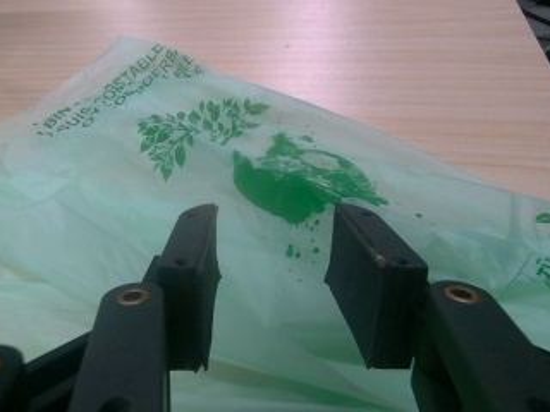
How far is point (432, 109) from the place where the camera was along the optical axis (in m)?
0.215

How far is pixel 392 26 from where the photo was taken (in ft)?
0.905

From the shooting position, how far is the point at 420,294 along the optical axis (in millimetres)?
73

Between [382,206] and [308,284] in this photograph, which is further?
[382,206]

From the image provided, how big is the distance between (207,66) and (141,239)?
0.146 meters

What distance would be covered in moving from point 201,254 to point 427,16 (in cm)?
28.3

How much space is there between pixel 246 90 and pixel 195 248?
0.167m

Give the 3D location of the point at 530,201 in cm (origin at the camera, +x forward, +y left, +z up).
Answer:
(16.6, -10.6, 0.2)

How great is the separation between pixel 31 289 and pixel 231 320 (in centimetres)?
9.8

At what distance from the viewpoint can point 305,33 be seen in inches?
10.98

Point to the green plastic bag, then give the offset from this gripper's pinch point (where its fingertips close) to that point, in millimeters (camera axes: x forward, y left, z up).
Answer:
(136,213), offset (53, 61, 3)

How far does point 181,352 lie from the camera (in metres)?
0.073

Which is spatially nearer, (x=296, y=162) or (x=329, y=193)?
(x=329, y=193)

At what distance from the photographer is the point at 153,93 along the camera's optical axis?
0.750ft

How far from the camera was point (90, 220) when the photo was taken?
16.8 centimetres

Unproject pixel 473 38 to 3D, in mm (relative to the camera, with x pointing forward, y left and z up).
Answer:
(258, -130, 110)

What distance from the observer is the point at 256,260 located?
13.3 centimetres
